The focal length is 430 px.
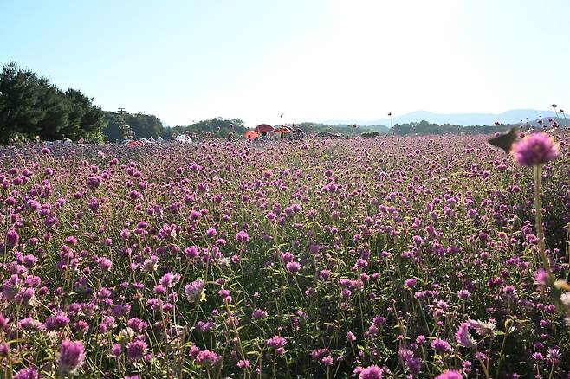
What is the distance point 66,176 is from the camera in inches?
250

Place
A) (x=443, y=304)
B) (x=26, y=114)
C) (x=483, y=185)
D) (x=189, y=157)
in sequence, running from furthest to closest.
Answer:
(x=26, y=114)
(x=189, y=157)
(x=483, y=185)
(x=443, y=304)

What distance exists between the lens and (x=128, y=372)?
8.25 feet

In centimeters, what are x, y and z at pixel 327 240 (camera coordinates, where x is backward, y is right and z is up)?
(-408, 40, -49)

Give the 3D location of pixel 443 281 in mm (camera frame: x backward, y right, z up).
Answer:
(-3330, 1224, -711)

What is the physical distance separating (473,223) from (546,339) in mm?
1640

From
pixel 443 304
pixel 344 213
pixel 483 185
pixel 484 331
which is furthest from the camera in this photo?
pixel 483 185

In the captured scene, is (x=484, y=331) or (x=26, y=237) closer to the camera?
(x=484, y=331)

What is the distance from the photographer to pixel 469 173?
5871mm

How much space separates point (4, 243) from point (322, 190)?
3206 mm

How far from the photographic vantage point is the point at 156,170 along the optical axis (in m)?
7.45

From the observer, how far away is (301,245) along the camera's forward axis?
3.87 m

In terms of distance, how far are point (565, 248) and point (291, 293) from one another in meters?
2.87

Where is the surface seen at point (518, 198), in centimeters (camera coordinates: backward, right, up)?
(-500, 270, -11)

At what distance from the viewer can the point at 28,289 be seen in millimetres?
2180

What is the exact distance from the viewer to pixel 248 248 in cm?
397

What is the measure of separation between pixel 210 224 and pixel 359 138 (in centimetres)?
1251

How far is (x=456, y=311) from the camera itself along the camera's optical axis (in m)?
2.68

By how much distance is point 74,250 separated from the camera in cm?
385

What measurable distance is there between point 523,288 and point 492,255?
0.32 meters

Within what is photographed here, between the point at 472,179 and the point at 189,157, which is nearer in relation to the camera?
the point at 472,179

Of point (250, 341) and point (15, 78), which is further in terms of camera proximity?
point (15, 78)

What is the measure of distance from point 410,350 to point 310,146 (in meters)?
8.60
